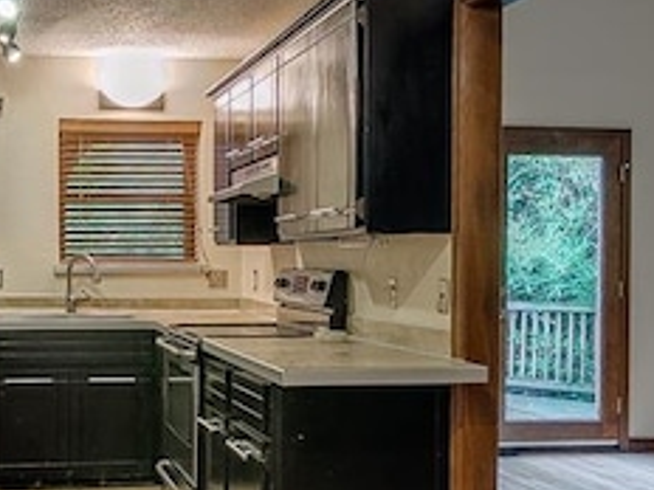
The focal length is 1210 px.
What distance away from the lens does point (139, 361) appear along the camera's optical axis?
616 centimetres

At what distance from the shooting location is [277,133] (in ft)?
16.4

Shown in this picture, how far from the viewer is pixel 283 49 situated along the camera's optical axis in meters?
4.89

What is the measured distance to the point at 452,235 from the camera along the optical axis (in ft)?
12.6

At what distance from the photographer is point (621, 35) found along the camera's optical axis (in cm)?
788

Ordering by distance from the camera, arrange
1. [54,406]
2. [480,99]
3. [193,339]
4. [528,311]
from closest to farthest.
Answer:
1. [480,99]
2. [193,339]
3. [54,406]
4. [528,311]

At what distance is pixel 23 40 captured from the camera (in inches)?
244

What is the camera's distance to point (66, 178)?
22.6ft

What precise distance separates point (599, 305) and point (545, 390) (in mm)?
630

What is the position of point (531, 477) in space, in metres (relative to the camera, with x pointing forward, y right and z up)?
(6.76, 1.12, -1.29)

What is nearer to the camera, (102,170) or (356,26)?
(356,26)

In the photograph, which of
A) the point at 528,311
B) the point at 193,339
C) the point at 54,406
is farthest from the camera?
the point at 528,311

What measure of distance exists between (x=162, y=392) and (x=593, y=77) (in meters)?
3.59

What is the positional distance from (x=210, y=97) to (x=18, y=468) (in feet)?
7.22

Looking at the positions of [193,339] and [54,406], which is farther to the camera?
[54,406]

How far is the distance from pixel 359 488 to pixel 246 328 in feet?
6.34

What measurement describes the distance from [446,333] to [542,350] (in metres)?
4.11

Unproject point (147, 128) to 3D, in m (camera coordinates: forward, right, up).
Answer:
(6.98, -1.04, 0.68)

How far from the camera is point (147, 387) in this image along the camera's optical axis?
616 centimetres

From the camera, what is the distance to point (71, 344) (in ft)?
20.0

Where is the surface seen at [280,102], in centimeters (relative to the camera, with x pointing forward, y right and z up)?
(496, -20, 57)

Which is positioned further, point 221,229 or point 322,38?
point 221,229

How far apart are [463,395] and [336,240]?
3.53ft
